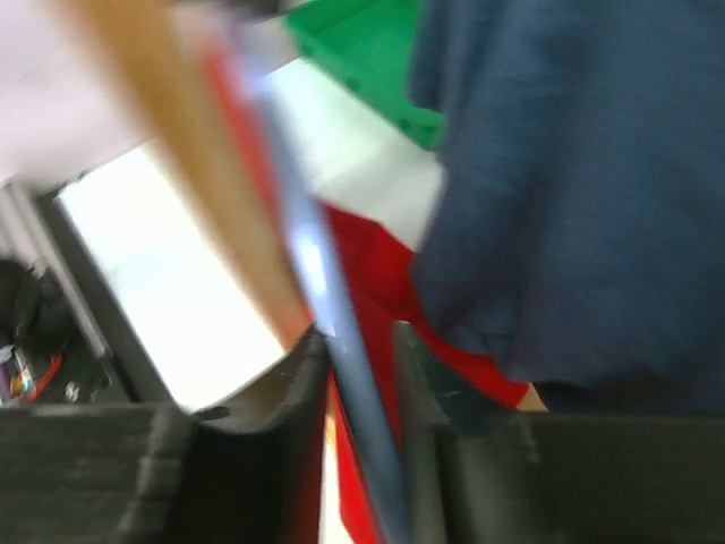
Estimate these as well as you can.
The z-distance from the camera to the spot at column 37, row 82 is 0.620 meters.
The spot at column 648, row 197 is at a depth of 0.136 meters.
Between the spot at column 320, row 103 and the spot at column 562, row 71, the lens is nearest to the spot at column 562, row 71.
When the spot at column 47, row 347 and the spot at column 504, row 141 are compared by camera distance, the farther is the spot at column 47, row 347.
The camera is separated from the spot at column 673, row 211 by 0.125 meters.
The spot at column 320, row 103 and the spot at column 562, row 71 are 0.622 meters apart.
